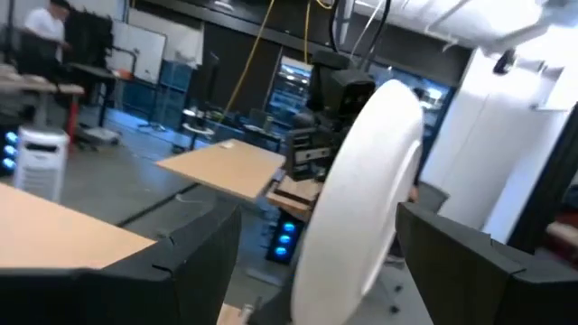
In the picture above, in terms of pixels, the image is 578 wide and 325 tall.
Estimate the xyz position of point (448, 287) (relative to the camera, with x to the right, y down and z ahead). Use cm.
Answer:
(4.1, 3.2, 7.6)

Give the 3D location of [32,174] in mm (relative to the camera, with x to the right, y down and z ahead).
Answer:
(-1142, 41, 1269)

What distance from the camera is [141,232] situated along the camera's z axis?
7.506 feet

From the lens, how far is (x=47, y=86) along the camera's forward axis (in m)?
2.85

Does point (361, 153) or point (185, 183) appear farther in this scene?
point (185, 183)

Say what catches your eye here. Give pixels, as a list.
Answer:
- plate [362, 199]

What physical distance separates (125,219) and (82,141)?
1.92 metres

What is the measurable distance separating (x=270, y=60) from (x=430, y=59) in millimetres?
2387

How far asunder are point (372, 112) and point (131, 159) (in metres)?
4.11

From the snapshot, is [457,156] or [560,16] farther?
[457,156]

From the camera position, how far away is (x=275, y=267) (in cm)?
246.2

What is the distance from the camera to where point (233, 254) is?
0.10m

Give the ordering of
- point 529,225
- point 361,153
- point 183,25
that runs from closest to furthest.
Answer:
point 361,153 → point 529,225 → point 183,25

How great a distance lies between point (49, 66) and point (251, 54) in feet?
7.64

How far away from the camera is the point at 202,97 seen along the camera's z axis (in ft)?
12.57

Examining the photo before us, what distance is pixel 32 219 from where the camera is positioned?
0.91 metres

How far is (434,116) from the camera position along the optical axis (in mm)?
4429

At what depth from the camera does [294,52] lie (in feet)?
14.00
